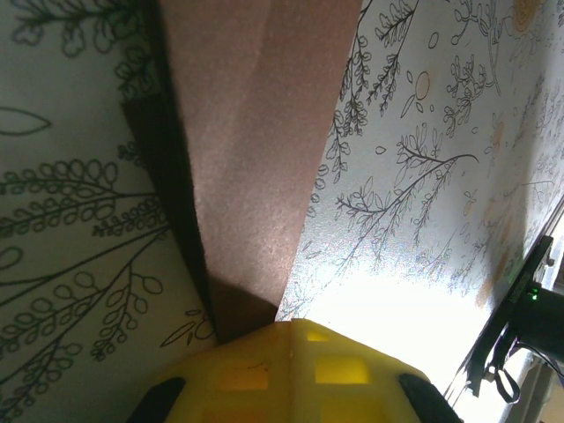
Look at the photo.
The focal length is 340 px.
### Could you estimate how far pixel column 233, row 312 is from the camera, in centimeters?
7.6 centimetres.

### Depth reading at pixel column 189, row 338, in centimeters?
7.2 centimetres.

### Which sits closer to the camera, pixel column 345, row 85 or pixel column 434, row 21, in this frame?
Pixel column 345, row 85.

